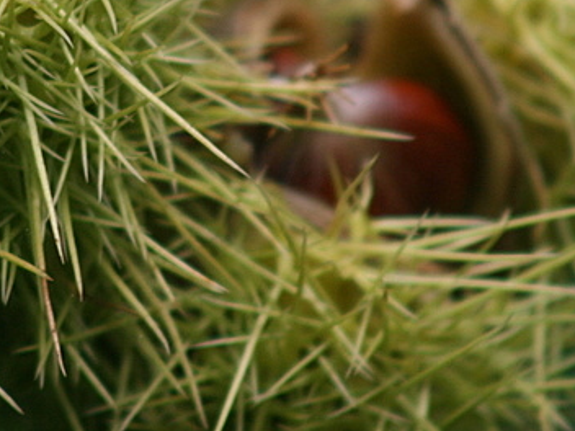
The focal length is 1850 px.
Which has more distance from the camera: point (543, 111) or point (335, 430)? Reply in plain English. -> Point (543, 111), it's more distant.
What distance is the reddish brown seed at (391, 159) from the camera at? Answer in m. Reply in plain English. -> Roughly 0.186 m.
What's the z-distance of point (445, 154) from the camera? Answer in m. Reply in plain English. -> Depth: 0.188 m.
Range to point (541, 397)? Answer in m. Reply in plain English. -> It's 0.172 m away.
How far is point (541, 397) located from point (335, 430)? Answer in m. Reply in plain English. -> ~0.020 m
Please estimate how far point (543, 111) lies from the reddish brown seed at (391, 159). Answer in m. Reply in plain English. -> It comes to 0.018 m.
